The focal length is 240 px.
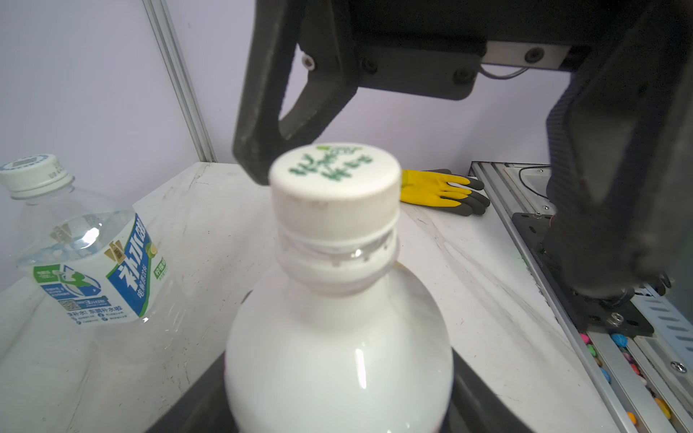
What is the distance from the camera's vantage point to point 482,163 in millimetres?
606

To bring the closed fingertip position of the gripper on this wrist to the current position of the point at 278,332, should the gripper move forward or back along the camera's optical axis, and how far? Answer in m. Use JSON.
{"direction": "back", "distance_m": 0.030}

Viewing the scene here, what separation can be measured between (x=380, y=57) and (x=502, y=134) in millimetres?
598

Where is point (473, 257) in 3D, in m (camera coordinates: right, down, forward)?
(0.193, 0.061, 0.357)

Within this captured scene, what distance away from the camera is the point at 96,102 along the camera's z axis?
0.45 meters

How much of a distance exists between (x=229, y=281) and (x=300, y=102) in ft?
0.99

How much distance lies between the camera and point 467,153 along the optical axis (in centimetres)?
60.3

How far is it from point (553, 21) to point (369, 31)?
0.214ft

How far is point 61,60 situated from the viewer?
0.40 m

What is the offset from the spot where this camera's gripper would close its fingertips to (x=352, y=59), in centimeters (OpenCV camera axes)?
(0.5, -11.2, 0.9)

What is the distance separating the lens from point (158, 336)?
0.901 ft

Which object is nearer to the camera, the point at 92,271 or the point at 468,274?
the point at 92,271

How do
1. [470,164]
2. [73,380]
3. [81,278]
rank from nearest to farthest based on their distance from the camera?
[81,278]
[73,380]
[470,164]

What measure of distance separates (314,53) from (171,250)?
0.40 metres

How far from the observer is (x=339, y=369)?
5.9 centimetres

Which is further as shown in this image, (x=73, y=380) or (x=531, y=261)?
(x=531, y=261)

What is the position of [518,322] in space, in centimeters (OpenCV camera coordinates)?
(20.3, 11.6, 27.7)

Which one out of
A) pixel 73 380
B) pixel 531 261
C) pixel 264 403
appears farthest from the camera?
pixel 531 261

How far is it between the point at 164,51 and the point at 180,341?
615mm

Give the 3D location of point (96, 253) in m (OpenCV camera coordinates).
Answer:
(-0.181, 0.028, 0.180)

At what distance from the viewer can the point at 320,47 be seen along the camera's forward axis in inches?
3.71

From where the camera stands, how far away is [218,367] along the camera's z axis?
7.9cm

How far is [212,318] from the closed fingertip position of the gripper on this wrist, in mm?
257

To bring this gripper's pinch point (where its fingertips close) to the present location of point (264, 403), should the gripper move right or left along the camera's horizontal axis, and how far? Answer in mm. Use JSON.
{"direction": "left", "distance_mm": 19}

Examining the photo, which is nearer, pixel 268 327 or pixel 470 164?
pixel 268 327

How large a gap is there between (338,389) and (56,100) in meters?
0.61

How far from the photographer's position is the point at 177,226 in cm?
43.6
